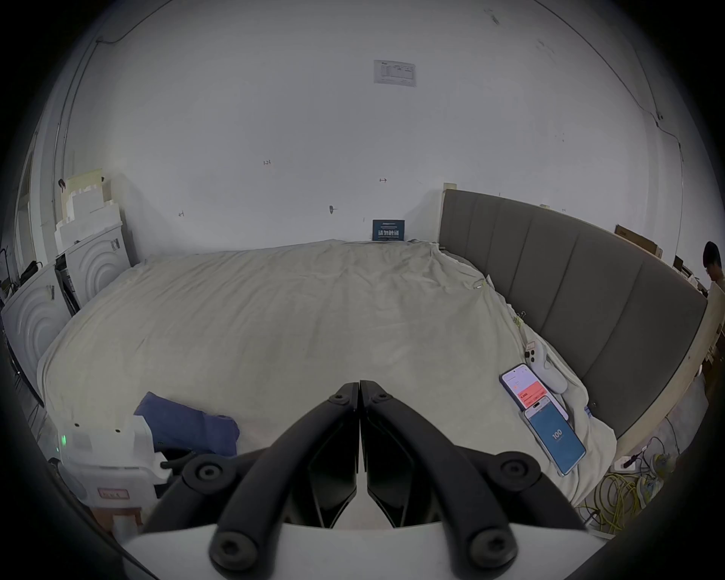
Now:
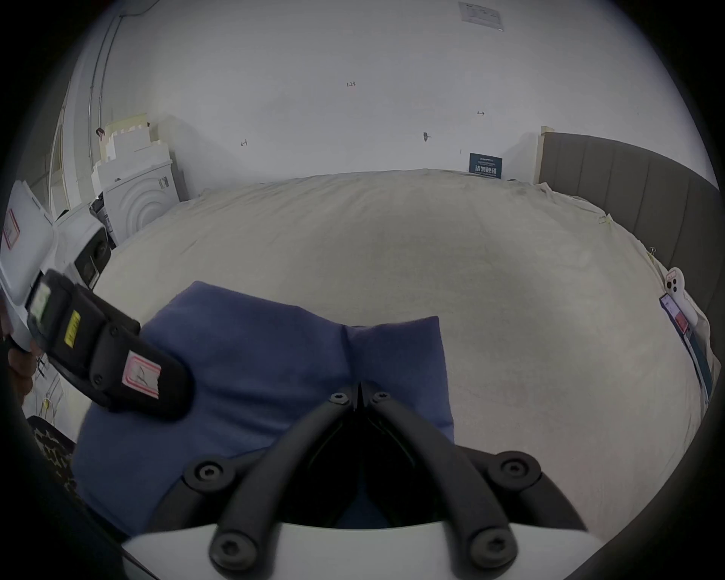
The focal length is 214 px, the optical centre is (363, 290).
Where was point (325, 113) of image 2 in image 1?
[246, 191]
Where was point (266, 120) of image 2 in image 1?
[198, 194]
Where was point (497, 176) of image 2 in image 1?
[400, 237]
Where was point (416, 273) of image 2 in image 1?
[250, 382]
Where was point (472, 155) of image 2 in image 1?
[375, 221]
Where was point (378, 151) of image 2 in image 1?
[291, 225]
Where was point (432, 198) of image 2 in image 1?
[299, 300]
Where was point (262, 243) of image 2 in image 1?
[182, 351]
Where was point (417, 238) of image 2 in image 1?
[263, 352]
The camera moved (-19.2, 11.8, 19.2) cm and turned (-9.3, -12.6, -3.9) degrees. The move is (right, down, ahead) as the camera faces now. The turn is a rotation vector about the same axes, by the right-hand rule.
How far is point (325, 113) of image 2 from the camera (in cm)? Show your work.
Match in image 1: (246, 191)
Lens distortion: too large to triangulate
Estimated depth ≈ 79.9 cm
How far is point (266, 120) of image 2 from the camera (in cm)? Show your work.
Match in image 1: (198, 194)
Lens distortion: too large to triangulate
Estimated depth ≈ 83.1 cm
